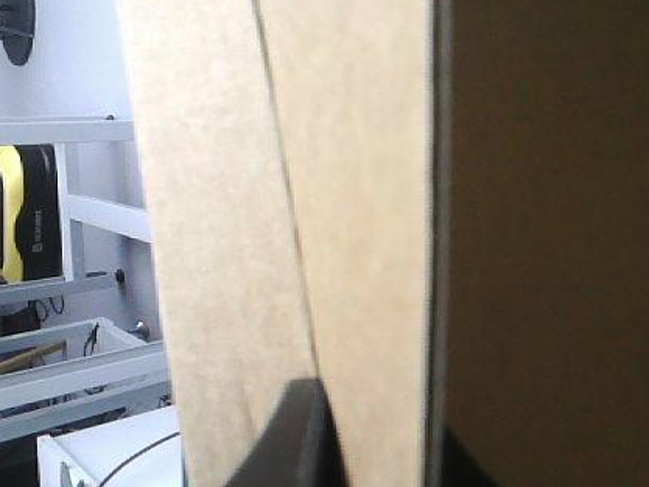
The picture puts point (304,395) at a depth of 4.1 in.
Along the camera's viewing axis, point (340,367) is 3.4 in out.
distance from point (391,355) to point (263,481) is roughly 0.8 in
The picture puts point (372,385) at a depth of 3.2 in.
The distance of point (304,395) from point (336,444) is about 0.4 in.
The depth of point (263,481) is 3.3 in.
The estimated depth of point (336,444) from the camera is 3.7 in.
